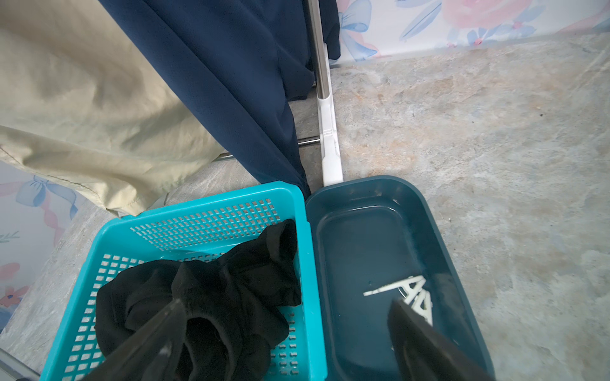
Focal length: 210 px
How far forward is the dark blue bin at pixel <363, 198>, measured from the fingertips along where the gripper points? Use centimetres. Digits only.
23.5
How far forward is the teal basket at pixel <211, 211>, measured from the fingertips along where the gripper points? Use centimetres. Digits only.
21.8
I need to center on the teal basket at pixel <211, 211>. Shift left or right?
left
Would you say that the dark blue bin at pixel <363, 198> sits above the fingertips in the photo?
yes
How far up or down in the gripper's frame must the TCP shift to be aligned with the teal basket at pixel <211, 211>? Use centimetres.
down by 8.6
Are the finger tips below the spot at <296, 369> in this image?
no
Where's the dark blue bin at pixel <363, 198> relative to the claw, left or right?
right
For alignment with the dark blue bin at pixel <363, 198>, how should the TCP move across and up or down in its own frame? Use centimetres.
right by 11.0; down by 7.2
